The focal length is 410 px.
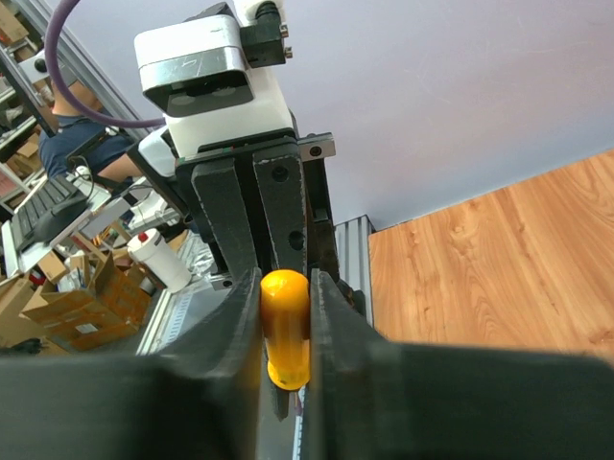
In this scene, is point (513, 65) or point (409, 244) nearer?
point (513, 65)

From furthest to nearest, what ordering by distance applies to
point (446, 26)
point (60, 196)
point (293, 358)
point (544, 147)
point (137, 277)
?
1. point (137, 277)
2. point (544, 147)
3. point (60, 196)
4. point (446, 26)
5. point (293, 358)

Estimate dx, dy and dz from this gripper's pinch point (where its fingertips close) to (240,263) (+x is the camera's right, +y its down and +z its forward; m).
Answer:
(-0.019, -0.001, 0.053)

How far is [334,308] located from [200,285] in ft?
3.187

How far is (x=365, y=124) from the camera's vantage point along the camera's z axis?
755 millimetres

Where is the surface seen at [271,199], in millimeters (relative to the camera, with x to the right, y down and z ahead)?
(-17, -14, 192)

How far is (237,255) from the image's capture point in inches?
7.92

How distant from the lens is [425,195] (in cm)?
84.2

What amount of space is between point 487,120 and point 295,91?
1.108 feet

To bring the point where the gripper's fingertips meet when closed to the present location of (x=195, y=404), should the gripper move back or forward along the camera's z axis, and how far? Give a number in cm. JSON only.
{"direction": "back", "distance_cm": 10.0}

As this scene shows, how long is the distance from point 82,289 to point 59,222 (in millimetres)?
1916

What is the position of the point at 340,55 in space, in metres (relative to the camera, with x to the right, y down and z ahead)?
(0.054, -0.289, 0.678)

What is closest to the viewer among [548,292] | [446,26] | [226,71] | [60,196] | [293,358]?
[293,358]

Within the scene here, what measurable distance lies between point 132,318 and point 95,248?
0.509 meters

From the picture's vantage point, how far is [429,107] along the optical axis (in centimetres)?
72.5

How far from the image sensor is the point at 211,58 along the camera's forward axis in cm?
15.6

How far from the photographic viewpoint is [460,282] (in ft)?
2.160

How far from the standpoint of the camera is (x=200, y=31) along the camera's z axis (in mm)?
155

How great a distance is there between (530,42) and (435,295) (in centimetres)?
41.8

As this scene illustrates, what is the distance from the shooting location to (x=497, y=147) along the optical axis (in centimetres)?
75.9

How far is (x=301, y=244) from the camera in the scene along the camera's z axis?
20.0 centimetres

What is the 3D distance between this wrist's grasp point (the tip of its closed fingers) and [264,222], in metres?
0.058

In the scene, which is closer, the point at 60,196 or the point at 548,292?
the point at 548,292

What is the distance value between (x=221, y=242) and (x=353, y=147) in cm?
62.5

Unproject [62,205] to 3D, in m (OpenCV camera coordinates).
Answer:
(-0.396, -0.040, 0.643)

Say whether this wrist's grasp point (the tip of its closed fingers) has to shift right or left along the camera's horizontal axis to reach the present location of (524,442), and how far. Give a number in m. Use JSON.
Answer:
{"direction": "right", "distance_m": 0.030}

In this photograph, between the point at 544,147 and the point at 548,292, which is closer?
the point at 548,292
